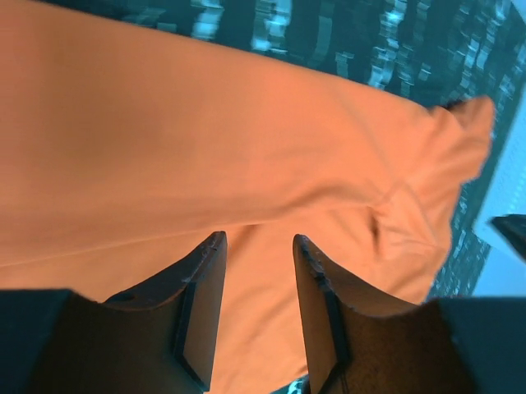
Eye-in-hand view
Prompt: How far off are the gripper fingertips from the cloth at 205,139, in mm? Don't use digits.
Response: eighty-six millimetres

